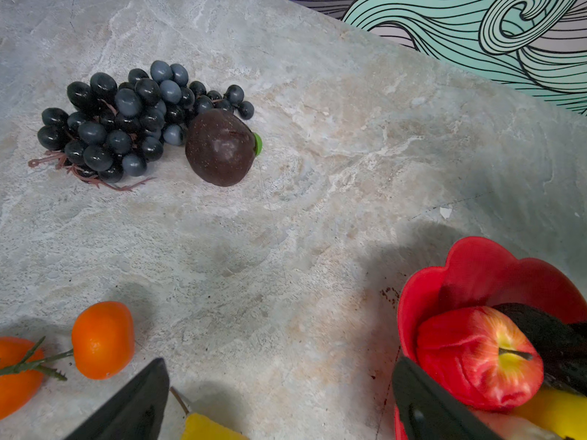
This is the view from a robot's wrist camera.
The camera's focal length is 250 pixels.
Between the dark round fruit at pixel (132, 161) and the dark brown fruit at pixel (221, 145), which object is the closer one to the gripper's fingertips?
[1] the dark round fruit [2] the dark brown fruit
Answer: 2
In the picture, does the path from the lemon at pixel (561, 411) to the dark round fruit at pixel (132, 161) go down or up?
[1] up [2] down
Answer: 1
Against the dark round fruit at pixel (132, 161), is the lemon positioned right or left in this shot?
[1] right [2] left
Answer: 1
